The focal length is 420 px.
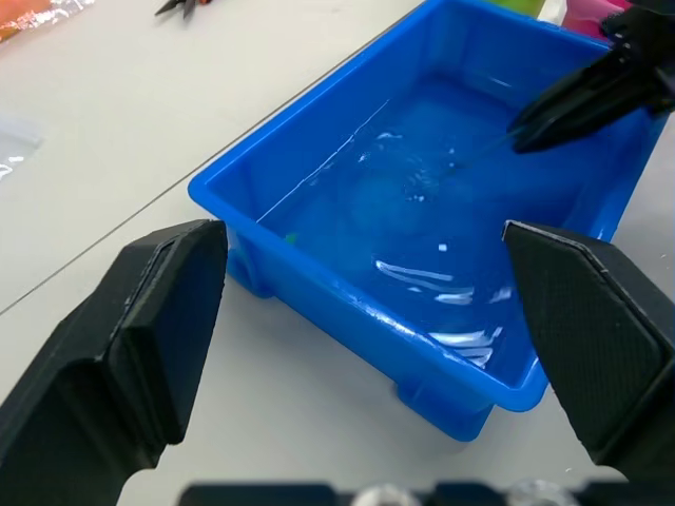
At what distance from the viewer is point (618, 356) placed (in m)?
0.06

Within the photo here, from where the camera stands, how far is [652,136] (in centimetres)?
25.4

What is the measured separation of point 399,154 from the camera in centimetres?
33.2

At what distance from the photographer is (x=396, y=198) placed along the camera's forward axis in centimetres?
30.4

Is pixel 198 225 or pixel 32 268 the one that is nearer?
pixel 198 225

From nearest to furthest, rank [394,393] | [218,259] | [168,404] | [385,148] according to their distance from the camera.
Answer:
[168,404] → [218,259] → [394,393] → [385,148]

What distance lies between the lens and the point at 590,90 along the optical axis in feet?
0.80

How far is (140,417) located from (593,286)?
0.240 feet

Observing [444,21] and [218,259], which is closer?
[218,259]

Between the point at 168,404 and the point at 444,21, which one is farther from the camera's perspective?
the point at 444,21

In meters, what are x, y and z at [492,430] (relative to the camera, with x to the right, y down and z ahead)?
(0.084, 0.096, 0.219)

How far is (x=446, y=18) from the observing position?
1.137ft

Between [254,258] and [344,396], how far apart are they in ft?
0.30

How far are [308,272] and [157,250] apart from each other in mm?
129

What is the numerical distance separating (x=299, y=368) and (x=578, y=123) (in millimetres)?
224

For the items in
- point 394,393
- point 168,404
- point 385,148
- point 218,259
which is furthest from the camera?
point 385,148

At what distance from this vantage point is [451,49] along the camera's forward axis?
36.7cm

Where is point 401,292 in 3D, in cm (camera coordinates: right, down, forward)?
(4.2, 2.6, 26.4)

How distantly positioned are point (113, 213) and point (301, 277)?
0.630 feet

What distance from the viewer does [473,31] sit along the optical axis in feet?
1.16

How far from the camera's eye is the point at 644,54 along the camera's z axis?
219mm

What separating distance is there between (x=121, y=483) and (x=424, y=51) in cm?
37.7

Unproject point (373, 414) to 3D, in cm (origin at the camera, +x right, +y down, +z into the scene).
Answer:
(2.1, 9.0, 22.5)
